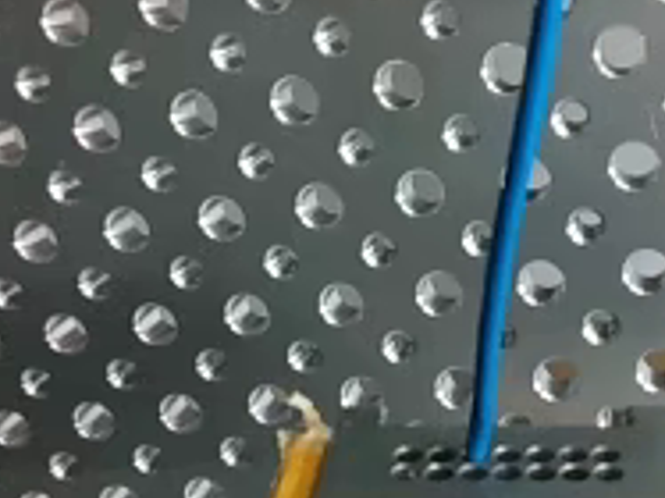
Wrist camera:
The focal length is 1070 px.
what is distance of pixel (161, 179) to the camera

~21.6 centimetres

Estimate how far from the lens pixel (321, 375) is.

~21.8 centimetres

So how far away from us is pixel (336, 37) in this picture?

~19.8 centimetres

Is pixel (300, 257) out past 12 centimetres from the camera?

Yep

